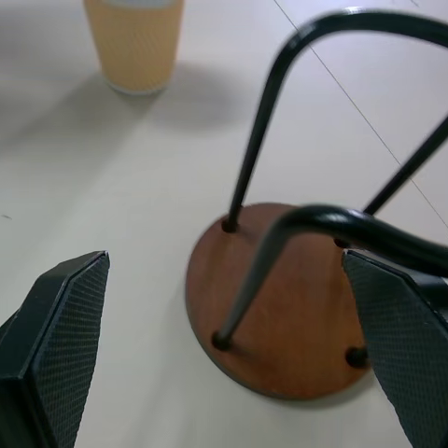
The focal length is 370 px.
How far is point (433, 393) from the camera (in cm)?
6.6
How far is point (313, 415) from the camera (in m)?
0.17
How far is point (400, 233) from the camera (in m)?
0.07
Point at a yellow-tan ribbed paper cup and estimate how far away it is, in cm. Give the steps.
Location: (133, 32)
Edge pixels: (96, 47), (176, 47)
Apparent size = 176 − 96 = 80 px
Physical size ≈ 5.4 cm
Distance = focal length × physical size ÷ apparent size = 370 × 5.4 ÷ 80 = 25.0 cm
